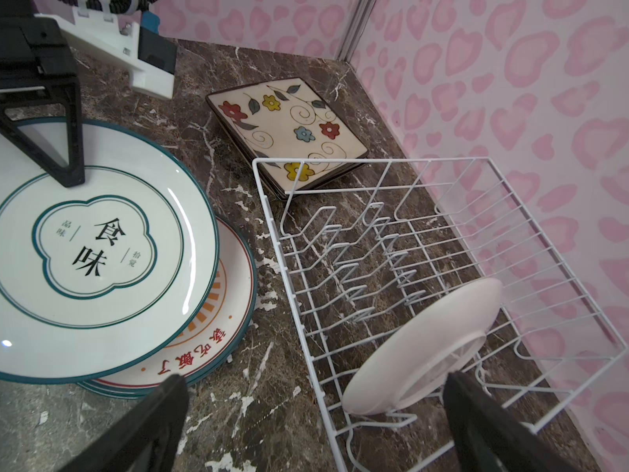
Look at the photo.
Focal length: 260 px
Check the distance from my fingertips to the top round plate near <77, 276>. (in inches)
9.4 inches
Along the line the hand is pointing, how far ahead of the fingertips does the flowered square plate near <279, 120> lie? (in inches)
17.1 inches
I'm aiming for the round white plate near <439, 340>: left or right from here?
right
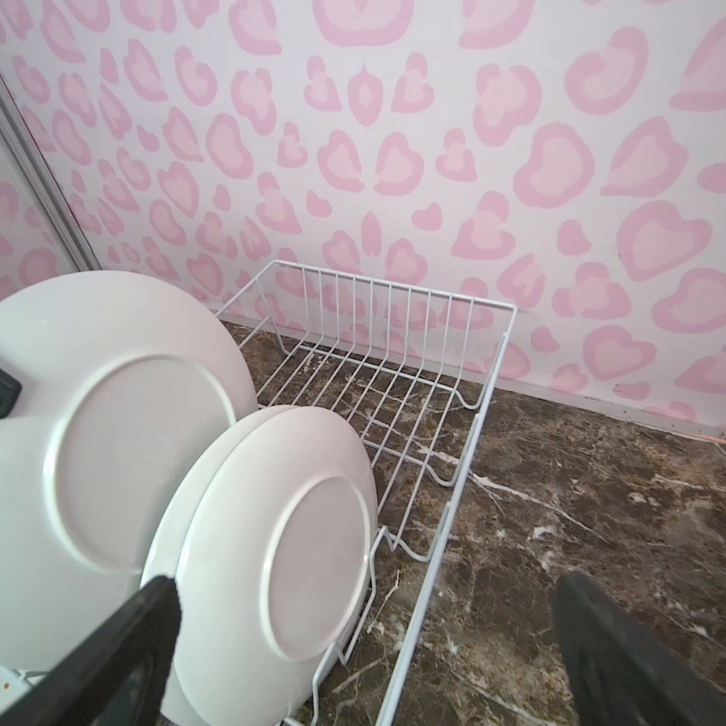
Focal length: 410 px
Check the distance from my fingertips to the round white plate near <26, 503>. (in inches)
6.7 inches
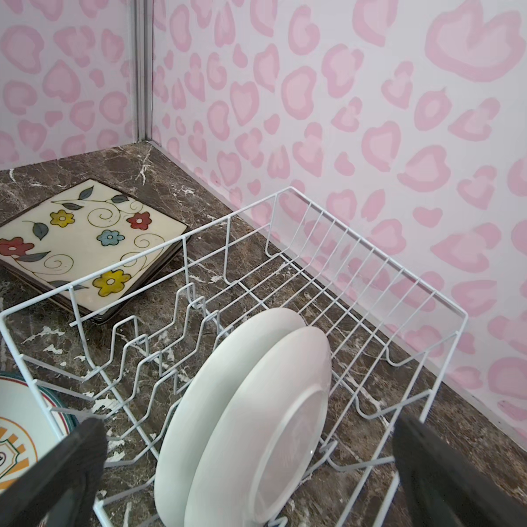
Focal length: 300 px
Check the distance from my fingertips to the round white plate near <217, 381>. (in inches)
4.7 inches
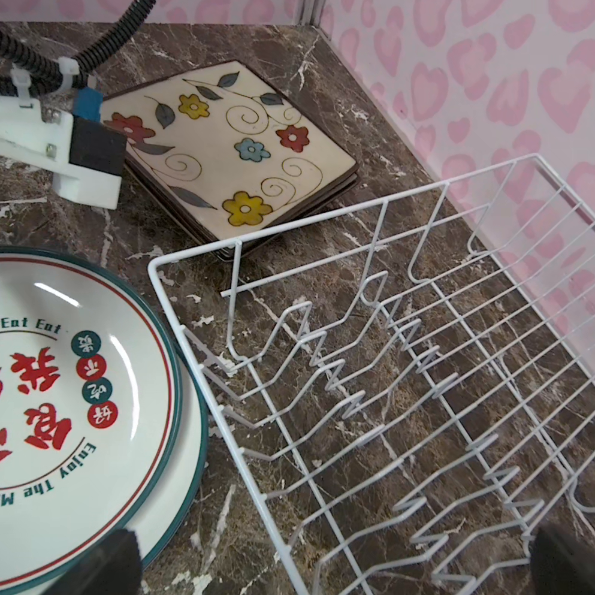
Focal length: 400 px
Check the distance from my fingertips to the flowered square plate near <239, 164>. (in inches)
16.1 inches
